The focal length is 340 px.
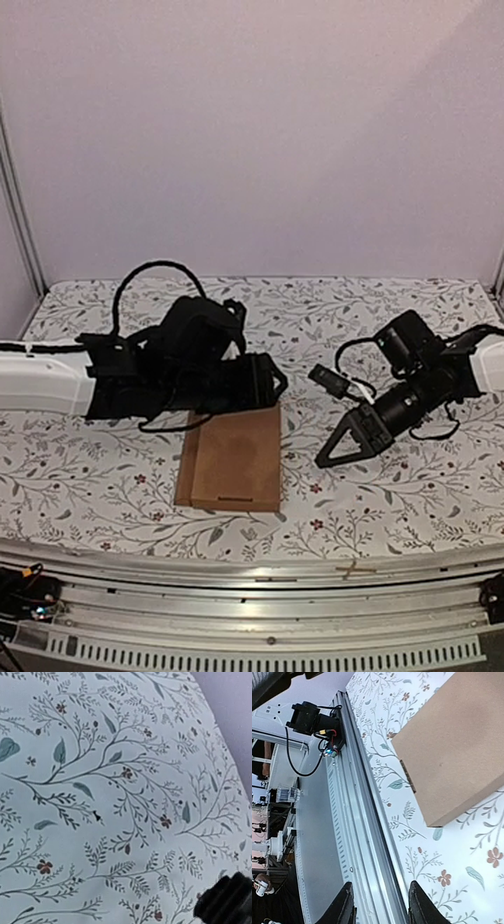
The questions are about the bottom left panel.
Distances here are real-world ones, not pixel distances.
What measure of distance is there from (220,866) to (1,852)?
31.8 centimetres

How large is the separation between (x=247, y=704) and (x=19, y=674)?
479 mm

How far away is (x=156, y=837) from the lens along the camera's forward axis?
0.393 m

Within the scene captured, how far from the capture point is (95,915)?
0.299 m

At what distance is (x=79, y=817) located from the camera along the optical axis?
0.327m

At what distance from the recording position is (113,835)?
35.0cm

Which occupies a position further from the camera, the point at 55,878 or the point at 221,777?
the point at 221,777

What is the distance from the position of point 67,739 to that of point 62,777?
49mm

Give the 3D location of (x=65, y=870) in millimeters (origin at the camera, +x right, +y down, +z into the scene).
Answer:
(-53, 65, 295)

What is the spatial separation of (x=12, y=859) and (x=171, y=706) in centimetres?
37.6

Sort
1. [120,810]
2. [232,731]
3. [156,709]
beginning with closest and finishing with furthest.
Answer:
[120,810], [156,709], [232,731]

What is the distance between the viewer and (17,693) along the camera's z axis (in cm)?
33.5

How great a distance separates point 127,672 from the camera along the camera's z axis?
49.2 cm

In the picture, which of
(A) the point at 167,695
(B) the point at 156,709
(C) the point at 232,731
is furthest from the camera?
(C) the point at 232,731

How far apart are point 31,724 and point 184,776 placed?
23.8 cm

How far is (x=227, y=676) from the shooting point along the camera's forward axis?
0.675 meters

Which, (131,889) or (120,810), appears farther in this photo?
(120,810)

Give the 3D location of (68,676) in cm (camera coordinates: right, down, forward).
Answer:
(-6.7, -15.1, 39.8)

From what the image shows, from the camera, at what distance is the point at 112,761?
1.280ft

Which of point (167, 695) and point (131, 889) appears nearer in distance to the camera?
point (131, 889)

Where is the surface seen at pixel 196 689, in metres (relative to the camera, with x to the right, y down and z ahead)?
(0.143, -0.209, 0.636)

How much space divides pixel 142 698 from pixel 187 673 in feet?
0.680

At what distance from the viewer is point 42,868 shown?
280mm
